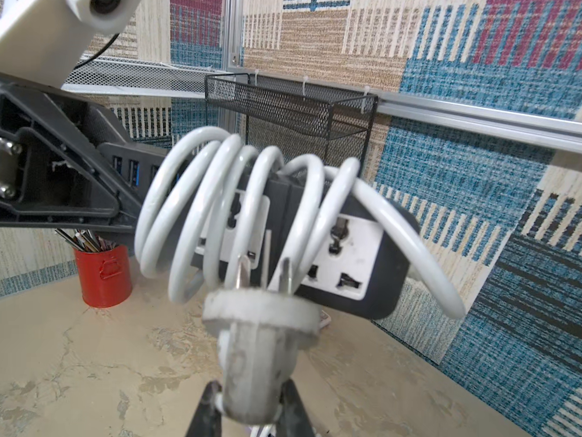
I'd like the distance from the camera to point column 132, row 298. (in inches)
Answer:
Its depth is about 21.5 inches.
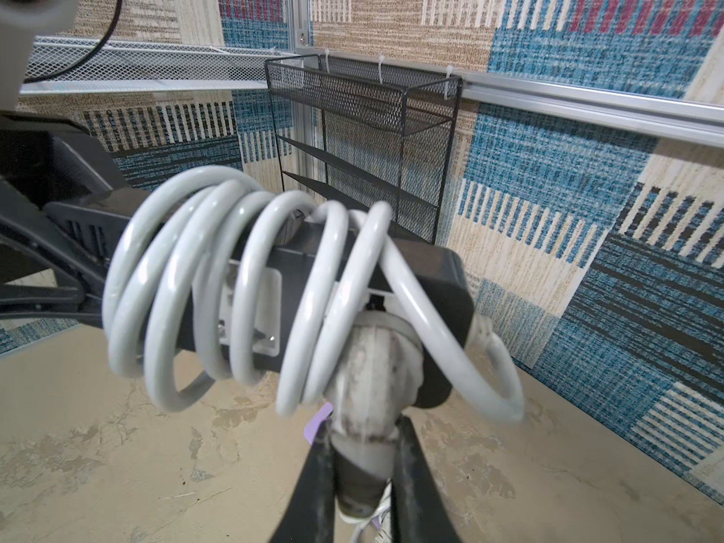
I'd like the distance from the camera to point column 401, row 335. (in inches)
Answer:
Its depth is about 3.4 inches.
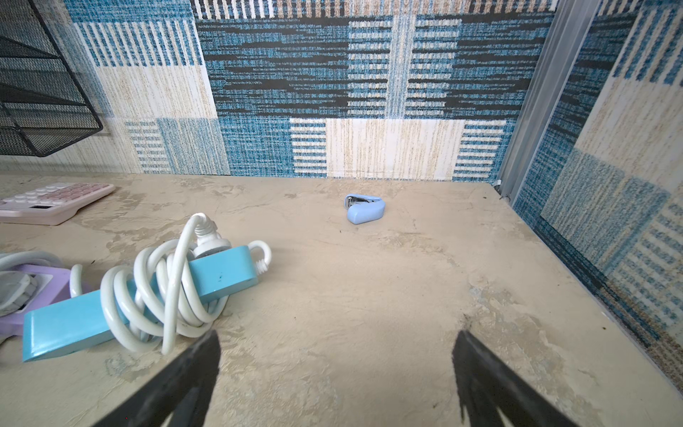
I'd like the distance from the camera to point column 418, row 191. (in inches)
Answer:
Its depth is about 17.0 inches.
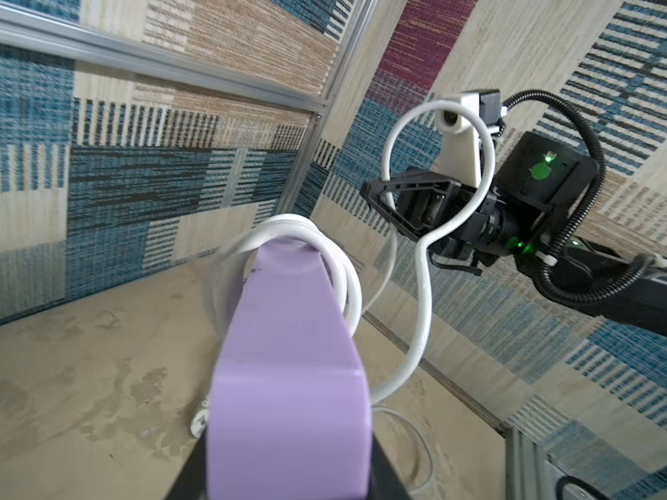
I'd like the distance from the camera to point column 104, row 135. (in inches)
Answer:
Its depth is about 15.0 inches.
